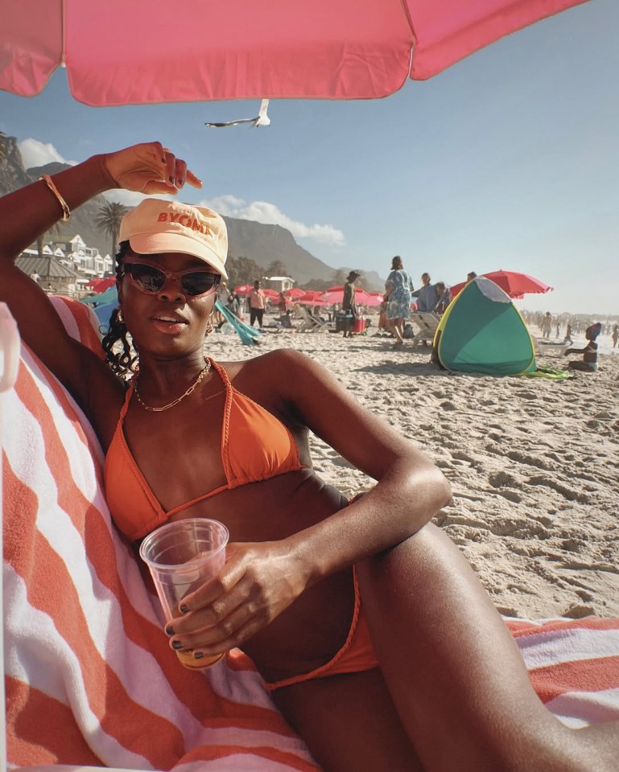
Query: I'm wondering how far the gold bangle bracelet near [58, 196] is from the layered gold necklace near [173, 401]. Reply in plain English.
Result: Straight-line distance, the layered gold necklace near [173, 401] to the gold bangle bracelet near [58, 196]: 13.0 inches.
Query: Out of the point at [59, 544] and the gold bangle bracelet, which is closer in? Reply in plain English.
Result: Of the point at [59, 544] and the gold bangle bracelet, the shallower in depth is the point at [59, 544].
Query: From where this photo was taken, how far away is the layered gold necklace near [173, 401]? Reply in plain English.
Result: The image puts the layered gold necklace near [173, 401] at a depth of 28.0 inches.
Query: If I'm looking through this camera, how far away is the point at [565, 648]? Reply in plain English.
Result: In camera coordinates, the point at [565, 648] has a depth of 26.5 inches.
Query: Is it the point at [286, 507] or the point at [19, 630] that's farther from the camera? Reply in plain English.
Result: Of the point at [286, 507] and the point at [19, 630], the more remote from the camera is the point at [286, 507].
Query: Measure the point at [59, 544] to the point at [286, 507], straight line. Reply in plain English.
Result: Going straight from the point at [59, 544] to the point at [286, 507] covers 10.0 inches.
